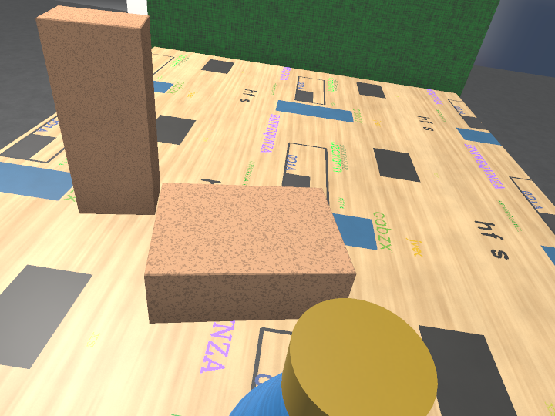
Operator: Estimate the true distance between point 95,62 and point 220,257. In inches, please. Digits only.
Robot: 7
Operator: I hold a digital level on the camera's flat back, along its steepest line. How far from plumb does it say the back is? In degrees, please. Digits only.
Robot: 36
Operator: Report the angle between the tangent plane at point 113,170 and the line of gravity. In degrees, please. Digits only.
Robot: 0
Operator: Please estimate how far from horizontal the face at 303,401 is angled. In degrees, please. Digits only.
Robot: 90
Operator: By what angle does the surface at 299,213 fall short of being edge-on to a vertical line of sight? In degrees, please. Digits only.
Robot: 90
